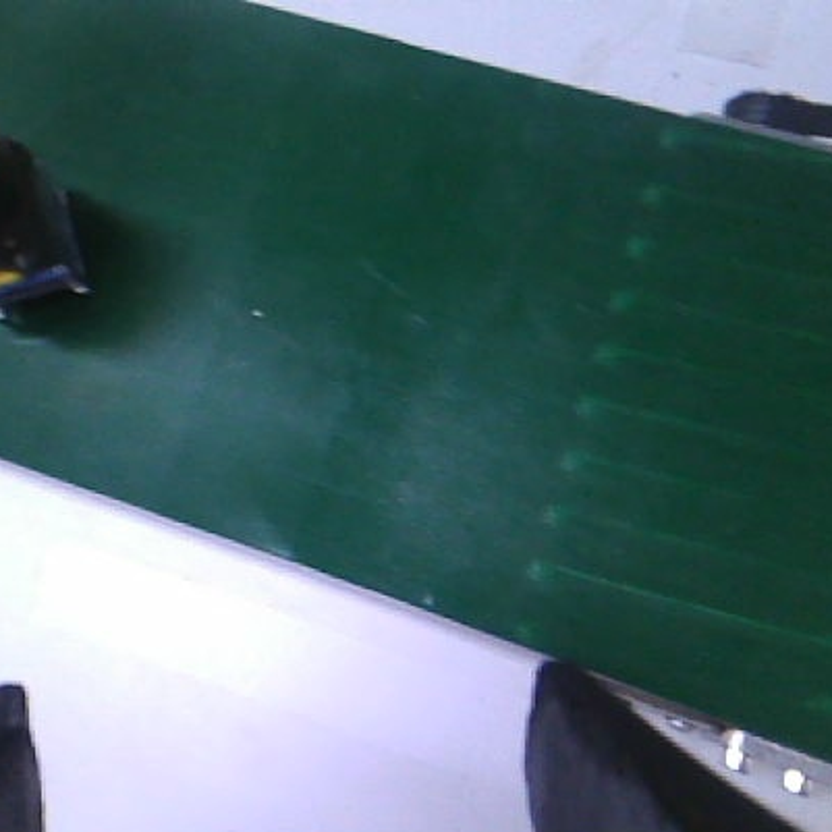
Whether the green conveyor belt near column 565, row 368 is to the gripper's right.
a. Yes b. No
a
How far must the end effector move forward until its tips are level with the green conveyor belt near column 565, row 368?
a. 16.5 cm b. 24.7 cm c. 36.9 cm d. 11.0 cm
a
